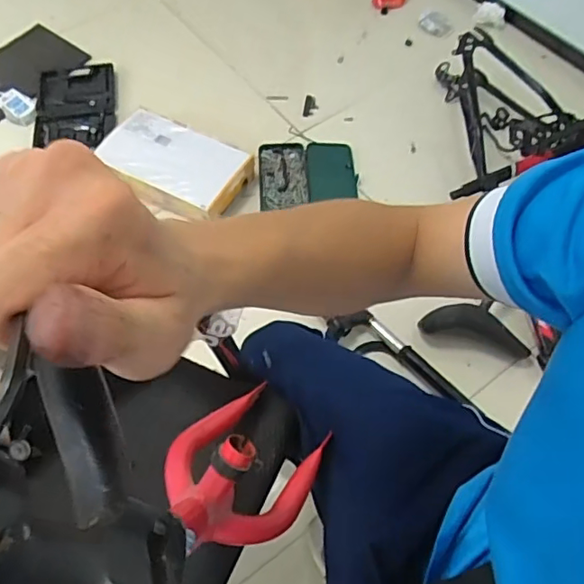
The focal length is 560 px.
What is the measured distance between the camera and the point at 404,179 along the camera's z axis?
147.2 centimetres

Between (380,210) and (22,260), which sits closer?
(22,260)

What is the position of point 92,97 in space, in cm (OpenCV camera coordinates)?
(-55.5, -54.0, 156.7)

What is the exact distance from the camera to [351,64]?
166.2cm

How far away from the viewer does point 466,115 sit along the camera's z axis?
4.827ft

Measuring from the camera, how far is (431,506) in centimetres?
56.9

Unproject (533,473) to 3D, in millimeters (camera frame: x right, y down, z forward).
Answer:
(156, 117, 364)

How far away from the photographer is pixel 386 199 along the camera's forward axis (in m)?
1.497

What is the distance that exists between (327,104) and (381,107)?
0.518 ft

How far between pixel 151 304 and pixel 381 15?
1.820 meters

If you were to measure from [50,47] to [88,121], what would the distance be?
1.185 ft

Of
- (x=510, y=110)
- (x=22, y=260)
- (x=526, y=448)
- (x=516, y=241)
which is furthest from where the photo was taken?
(x=510, y=110)

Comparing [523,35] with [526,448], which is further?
[523,35]

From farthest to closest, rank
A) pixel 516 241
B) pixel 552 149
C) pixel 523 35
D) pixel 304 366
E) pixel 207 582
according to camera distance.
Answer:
pixel 523 35, pixel 552 149, pixel 304 366, pixel 207 582, pixel 516 241

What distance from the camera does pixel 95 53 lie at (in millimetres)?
1687

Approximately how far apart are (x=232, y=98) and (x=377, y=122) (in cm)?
41.5

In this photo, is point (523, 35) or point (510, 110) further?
point (523, 35)

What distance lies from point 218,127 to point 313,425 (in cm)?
117.8

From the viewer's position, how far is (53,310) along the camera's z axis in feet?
0.409

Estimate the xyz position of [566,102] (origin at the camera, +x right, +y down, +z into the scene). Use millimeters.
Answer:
(807, -558, 1660)

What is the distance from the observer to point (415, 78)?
1.623 metres

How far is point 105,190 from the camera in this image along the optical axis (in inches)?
6.48

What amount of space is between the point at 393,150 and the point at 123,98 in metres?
0.775
